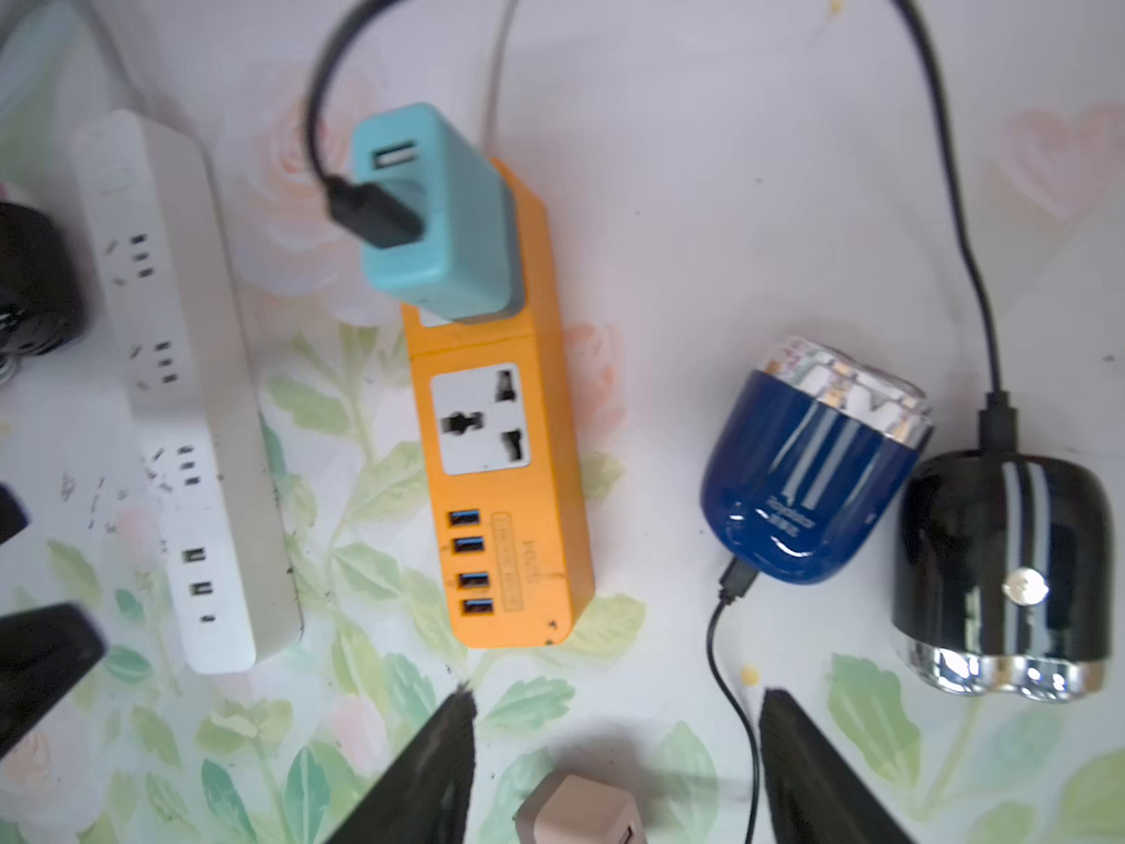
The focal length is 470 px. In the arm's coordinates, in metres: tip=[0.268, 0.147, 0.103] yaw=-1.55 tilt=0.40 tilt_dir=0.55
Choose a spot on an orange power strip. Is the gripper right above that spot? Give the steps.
Orange power strip: at (510, 514)
Spot straight below the gripper: (672, 546)
Error right in the image: about -0.056 m
Error up in the image: about 0.016 m
Image right, in the arm's axes = (cos(yaw), sin(yaw)) = (cos(-1.55), sin(-1.55)) = (0.021, -1.000)
Image up, in the arm's axes = (-sin(yaw), cos(yaw)) = (1.000, 0.021)
Move = error right * image right + error up * image up = -0.056 * (0.021, -1.000) + 0.016 * (1.000, 0.021) = (0.015, 0.056) m
Goal = tip + move = (0.268, 0.147) + (0.015, 0.056) = (0.283, 0.203) m
Distance to move = sqrt(0.015^2 + 0.056^2) = 0.058 m
Lined up (within 0.02 m)? 0.058 >= 0.02, so no
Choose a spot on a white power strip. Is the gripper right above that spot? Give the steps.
White power strip: at (158, 250)
Spot straight below the gripper: (672, 546)
Error right in the image: about -0.213 m
Error up in the image: about 0.111 m
Image right, in the arm's axes = (cos(yaw), sin(yaw)) = (cos(-1.55), sin(-1.55)) = (0.021, -1.000)
Image up, in the arm's axes = (-sin(yaw), cos(yaw)) = (1.000, 0.021)
Move = error right * image right + error up * image up = -0.213 * (0.021, -1.000) + 0.111 * (1.000, 0.021) = (0.107, 0.215) m
Goal = tip + move = (0.268, 0.147) + (0.107, 0.215) = (0.375, 0.362) m
Distance to move = sqrt(0.107^2 + 0.215^2) = 0.240 m
Lined up (within 0.02 m)? 0.240 >= 0.02, so no
